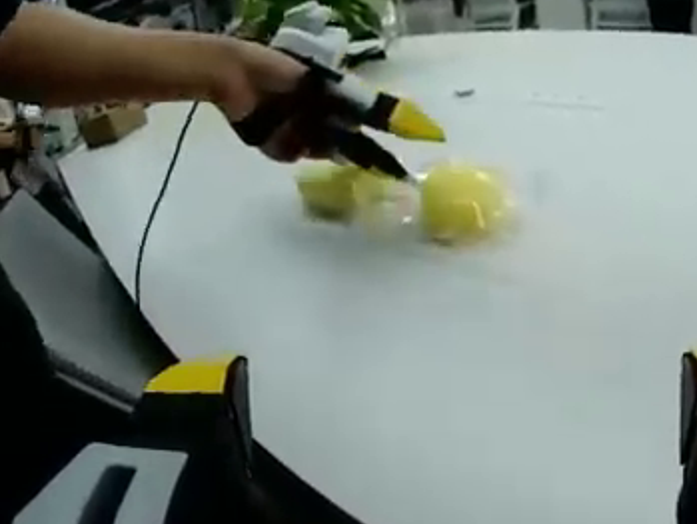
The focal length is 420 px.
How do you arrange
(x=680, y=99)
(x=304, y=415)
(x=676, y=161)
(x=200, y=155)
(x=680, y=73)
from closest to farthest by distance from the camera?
(x=304, y=415) → (x=676, y=161) → (x=680, y=99) → (x=680, y=73) → (x=200, y=155)

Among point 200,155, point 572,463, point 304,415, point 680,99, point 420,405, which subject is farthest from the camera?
point 200,155

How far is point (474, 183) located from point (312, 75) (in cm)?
17.0

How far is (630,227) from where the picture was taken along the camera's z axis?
0.967 ft

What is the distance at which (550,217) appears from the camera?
13.52 inches

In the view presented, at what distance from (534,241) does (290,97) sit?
0.244 metres

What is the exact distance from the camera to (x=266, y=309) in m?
0.371

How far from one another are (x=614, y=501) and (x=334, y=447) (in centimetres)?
15.9

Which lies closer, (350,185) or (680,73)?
(350,185)

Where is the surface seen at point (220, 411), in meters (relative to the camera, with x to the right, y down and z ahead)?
(-0.032, 0.036, 0.093)

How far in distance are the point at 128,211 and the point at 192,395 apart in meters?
0.696

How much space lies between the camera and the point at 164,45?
282mm

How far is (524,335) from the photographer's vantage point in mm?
261

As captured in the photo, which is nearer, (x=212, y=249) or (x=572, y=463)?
(x=572, y=463)

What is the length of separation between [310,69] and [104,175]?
88.2 centimetres

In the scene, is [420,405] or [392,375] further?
[392,375]

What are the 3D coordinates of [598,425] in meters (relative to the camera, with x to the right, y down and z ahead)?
(0.127, 0.097, 0.192)

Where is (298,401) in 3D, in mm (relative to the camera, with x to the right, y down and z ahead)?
(-38, 96, 282)

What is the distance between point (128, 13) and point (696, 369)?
22.002ft

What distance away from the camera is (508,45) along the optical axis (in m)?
0.889

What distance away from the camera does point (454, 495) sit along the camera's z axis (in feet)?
0.645

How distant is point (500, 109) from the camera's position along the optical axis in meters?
0.574

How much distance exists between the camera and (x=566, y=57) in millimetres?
706
